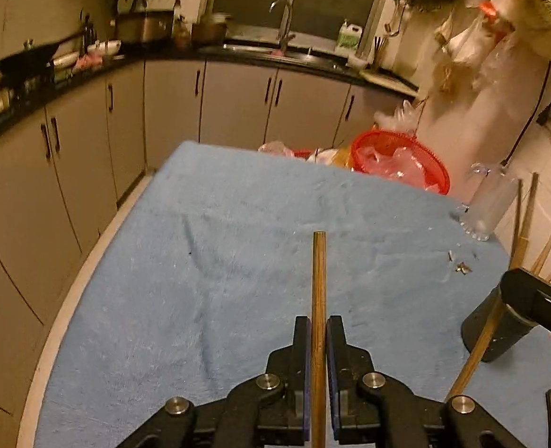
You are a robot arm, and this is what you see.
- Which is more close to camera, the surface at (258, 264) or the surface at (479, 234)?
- Going with the surface at (258, 264).
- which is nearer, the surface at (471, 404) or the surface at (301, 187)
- The surface at (471, 404) is nearer the lens.
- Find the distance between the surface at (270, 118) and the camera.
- 1.465 m, roughly.
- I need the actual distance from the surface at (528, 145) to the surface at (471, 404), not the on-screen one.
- About 0.812 m, straight-line.
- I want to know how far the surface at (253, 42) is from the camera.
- The depth is 1.641 m.
